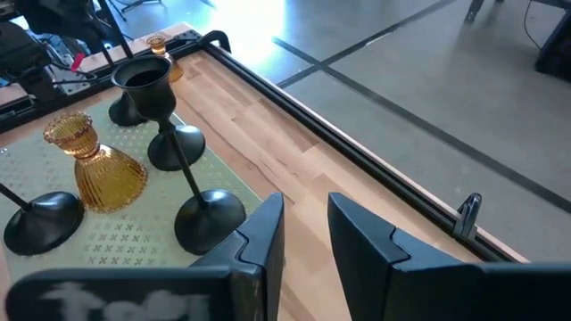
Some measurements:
The remaining forward travel before the fingers are even with the black holder at (46, 219) is 13.9cm.
The left/right displacement of the black holder at (46, 219) relative to the tool tip is 23.7cm left.
In the gripper frame, the vertical correction needed to align with the black holder at (46, 219) is 9.3cm down.
